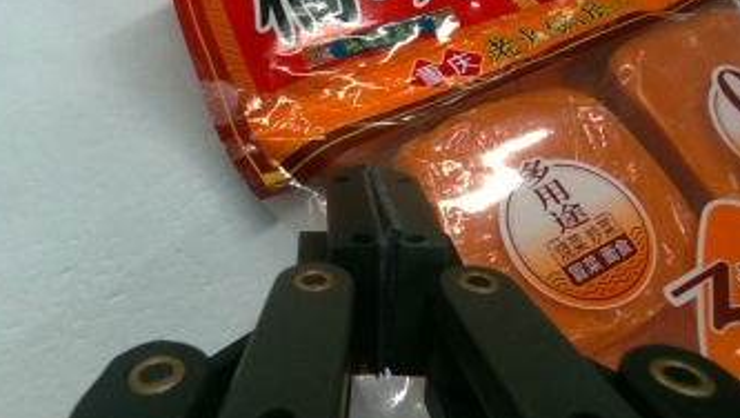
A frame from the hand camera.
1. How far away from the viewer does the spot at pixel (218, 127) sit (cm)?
approximately 11.5 cm
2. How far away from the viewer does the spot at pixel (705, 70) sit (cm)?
approximately 14.1 cm
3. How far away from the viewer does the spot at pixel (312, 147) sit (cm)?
approximately 11.5 cm
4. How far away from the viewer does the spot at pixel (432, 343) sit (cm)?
approximately 8.0 cm
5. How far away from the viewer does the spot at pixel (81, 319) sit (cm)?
approximately 10.3 cm
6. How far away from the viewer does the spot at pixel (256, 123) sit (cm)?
approximately 11.5 cm
